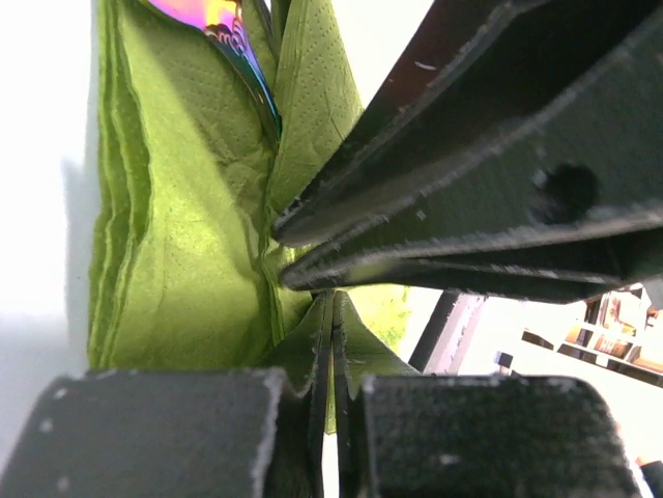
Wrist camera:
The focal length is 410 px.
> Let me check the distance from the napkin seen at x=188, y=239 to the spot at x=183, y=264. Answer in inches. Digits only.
0.2
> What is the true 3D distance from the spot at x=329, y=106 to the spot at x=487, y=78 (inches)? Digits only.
2.1
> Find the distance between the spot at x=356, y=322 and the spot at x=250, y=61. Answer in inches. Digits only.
2.7
